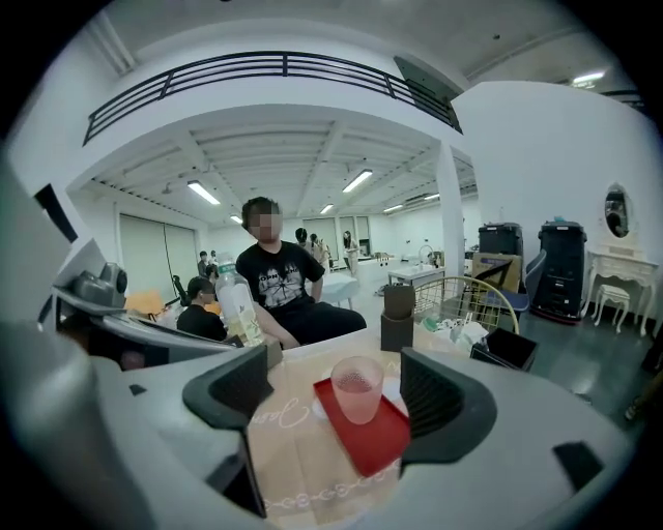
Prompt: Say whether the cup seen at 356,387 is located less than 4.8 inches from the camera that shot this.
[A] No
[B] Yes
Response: A

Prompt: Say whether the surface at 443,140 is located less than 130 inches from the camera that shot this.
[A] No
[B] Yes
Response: B

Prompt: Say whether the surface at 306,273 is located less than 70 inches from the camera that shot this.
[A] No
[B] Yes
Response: B

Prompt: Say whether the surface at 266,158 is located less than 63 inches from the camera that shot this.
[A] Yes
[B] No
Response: B

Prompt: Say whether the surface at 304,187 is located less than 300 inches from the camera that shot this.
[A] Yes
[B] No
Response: A

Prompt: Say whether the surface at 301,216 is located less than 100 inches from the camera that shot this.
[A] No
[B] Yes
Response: A

